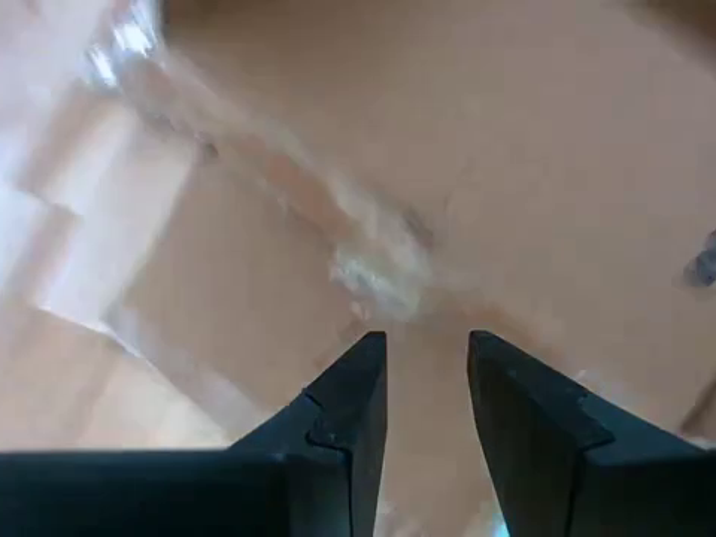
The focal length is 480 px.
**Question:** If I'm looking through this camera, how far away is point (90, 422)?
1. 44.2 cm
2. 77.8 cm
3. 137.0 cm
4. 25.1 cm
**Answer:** 4

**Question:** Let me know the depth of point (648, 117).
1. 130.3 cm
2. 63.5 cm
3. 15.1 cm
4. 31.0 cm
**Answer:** 3

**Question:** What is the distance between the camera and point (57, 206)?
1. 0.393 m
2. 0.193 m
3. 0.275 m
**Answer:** 3

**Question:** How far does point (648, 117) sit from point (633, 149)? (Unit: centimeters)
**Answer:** 1.2 cm

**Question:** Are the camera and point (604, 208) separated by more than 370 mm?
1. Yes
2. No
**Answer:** 2

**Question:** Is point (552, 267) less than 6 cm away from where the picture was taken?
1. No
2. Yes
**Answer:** 1

